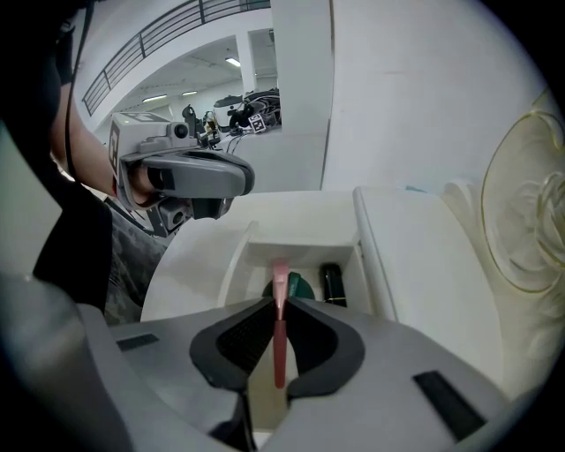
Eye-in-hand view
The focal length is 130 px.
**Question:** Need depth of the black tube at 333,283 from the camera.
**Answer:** Around 12.9 centimeters.

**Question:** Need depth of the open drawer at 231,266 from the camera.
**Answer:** Around 9.4 centimeters.

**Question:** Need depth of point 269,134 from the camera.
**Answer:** Around 61.7 centimeters.

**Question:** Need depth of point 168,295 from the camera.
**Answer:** Around 15.2 centimeters.

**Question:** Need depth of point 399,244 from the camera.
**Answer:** Around 7.8 centimeters.

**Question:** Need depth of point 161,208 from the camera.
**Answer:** Around 12.1 centimeters.

